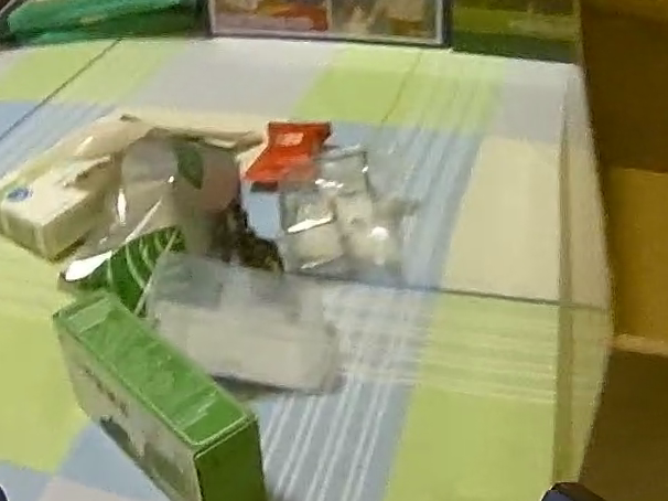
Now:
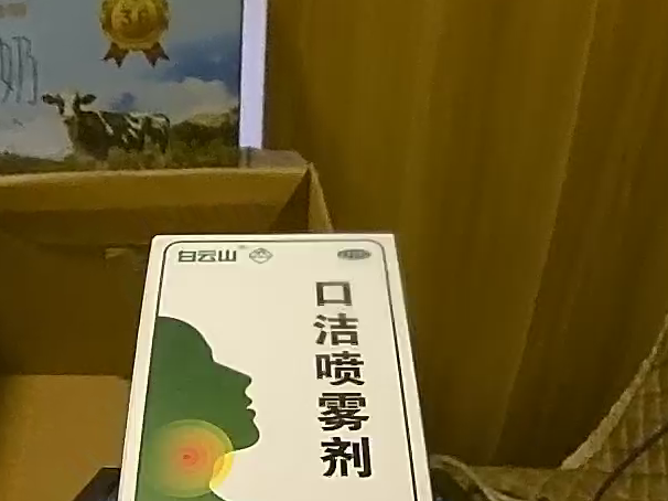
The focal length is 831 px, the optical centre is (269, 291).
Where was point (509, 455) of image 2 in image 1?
out of view
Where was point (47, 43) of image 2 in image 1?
out of view
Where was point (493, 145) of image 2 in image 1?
out of view
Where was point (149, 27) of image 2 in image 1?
out of view
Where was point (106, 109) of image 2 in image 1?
out of view
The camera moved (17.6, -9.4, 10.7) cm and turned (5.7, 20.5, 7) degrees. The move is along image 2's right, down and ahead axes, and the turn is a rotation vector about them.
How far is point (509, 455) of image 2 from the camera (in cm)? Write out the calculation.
Match in image 1: out of view, so can't triangulate
Depth ≈ 100.1 cm
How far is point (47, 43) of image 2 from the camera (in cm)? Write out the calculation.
Match in image 1: out of view, so can't triangulate
Depth ≈ 53.0 cm
